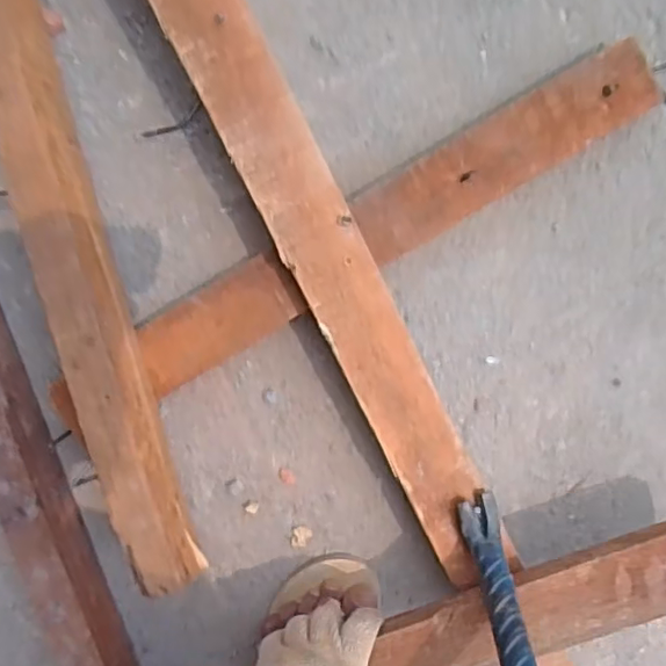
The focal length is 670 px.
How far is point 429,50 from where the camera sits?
52.4 cm

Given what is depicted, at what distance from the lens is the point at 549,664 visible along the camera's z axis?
0.527 m

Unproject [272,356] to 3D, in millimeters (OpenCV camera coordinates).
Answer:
(-51, 20, 556)

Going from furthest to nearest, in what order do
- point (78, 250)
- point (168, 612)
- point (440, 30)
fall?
point (168, 612), point (440, 30), point (78, 250)

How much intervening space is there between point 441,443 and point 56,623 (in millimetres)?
341

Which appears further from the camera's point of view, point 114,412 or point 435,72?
point 435,72

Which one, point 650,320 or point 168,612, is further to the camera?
point 168,612

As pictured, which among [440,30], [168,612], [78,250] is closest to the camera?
[78,250]

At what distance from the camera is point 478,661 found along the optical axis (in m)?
0.464

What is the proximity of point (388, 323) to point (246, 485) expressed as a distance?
200 mm

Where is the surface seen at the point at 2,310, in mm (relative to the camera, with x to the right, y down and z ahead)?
(-274, -18, 558)

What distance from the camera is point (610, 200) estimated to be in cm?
52.7

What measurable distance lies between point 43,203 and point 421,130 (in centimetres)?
28.3

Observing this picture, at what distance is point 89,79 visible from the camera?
0.544 m

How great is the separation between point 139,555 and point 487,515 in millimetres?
255

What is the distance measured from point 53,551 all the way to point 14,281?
225 millimetres

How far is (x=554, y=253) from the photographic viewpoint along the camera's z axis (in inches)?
21.01

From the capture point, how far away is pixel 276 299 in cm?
51.5

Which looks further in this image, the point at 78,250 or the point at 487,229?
the point at 487,229

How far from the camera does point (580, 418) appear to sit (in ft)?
1.794

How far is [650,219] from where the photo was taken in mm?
525

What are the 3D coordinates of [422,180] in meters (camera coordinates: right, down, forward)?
(0.066, -0.111, 0.497)

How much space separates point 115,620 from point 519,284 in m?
0.439
